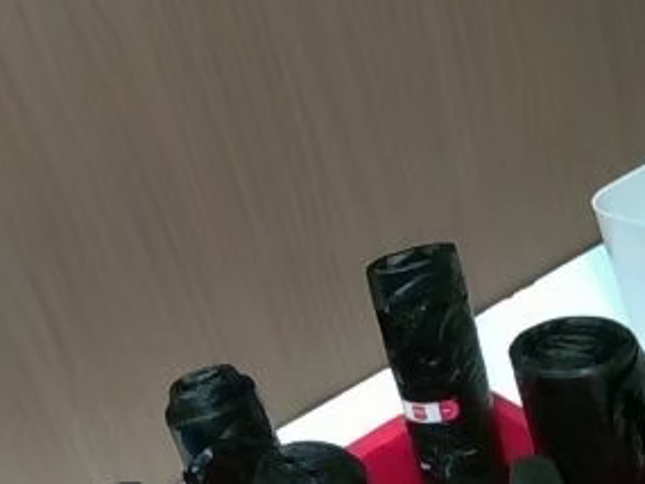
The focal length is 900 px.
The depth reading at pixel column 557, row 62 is 70.2 centimetres.
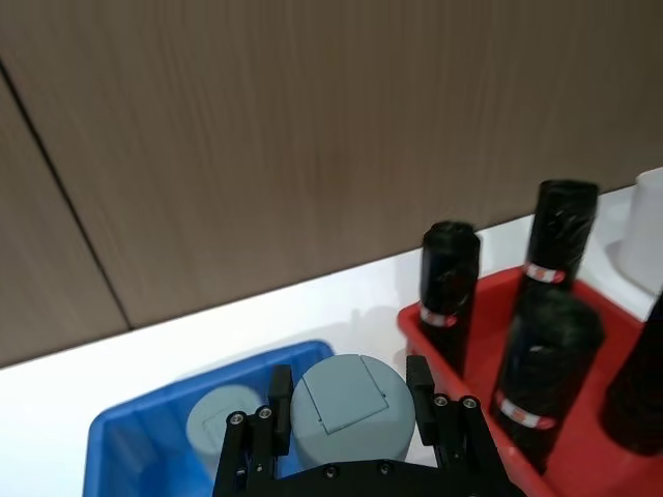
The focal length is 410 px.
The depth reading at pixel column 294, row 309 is 46.8 centimetres.
